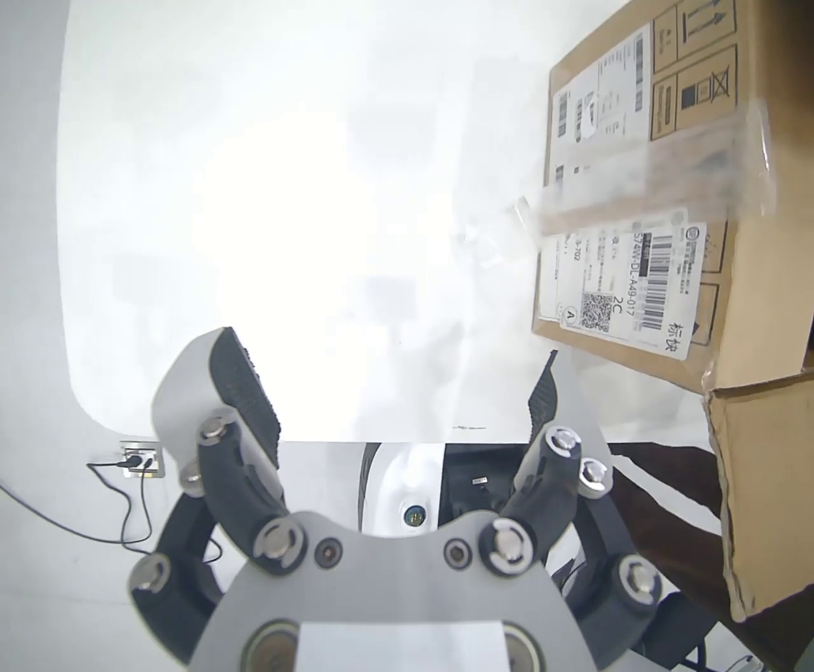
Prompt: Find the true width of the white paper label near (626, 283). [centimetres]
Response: 8.2

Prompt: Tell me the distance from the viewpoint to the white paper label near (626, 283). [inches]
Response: 7.9

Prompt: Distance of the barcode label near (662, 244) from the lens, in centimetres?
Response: 17.4

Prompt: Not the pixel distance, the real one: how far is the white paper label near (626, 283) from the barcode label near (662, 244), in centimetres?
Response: 3.4

